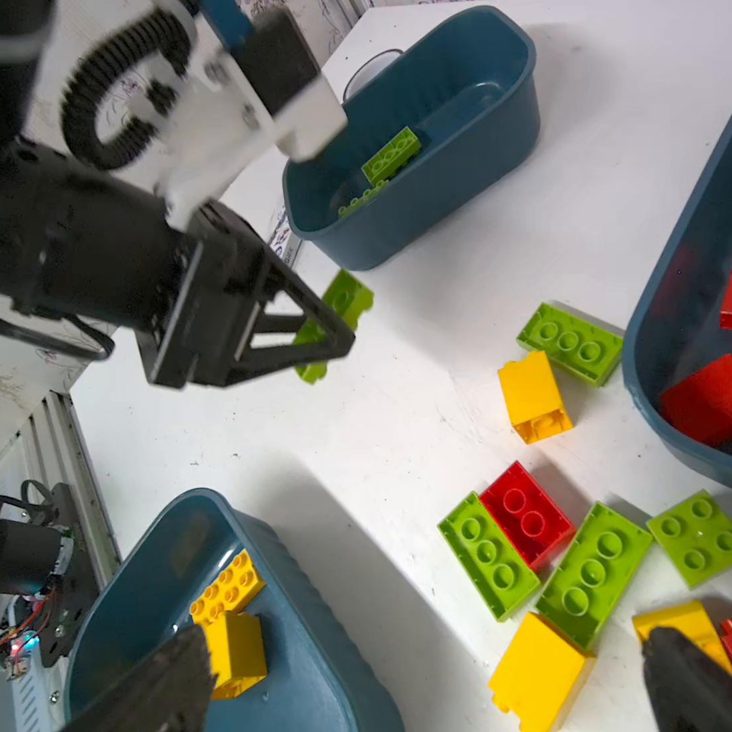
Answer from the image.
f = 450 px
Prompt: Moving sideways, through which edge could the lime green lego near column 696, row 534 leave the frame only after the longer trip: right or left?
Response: left

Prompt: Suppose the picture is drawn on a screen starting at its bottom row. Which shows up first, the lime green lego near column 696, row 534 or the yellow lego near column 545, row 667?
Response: the yellow lego

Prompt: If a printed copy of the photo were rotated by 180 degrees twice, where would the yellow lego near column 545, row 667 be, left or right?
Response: right

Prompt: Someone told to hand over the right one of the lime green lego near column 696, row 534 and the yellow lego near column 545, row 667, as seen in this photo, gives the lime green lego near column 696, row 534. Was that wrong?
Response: no

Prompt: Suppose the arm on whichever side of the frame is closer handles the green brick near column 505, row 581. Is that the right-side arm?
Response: yes

